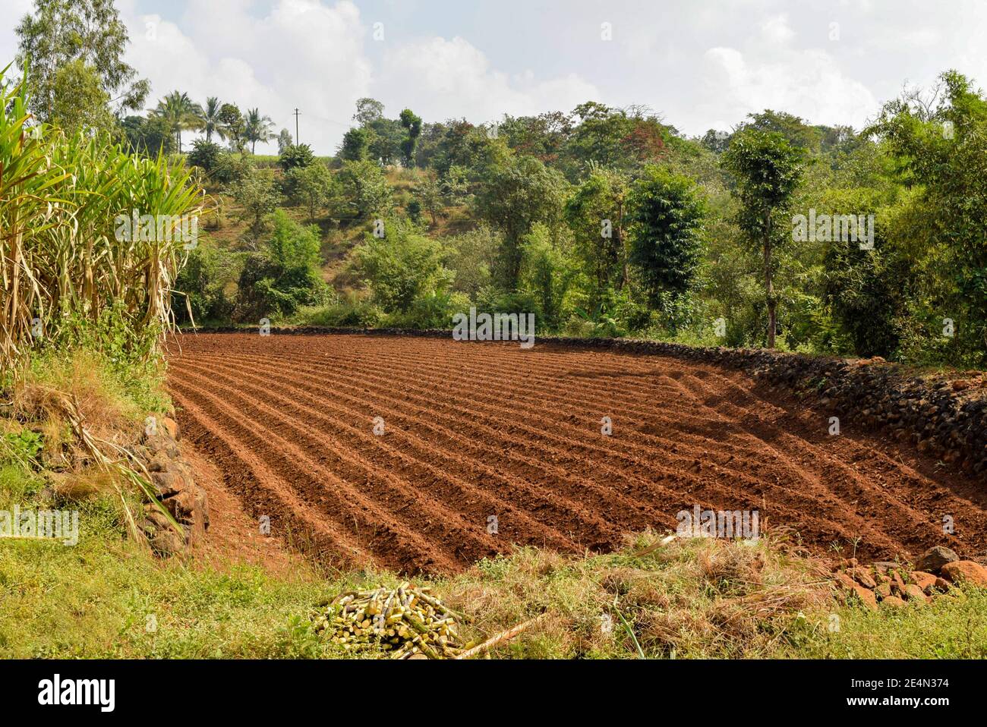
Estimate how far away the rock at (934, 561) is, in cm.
475.8
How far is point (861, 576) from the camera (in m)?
4.520
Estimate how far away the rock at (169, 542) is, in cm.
485.4
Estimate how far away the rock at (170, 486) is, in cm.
522.7
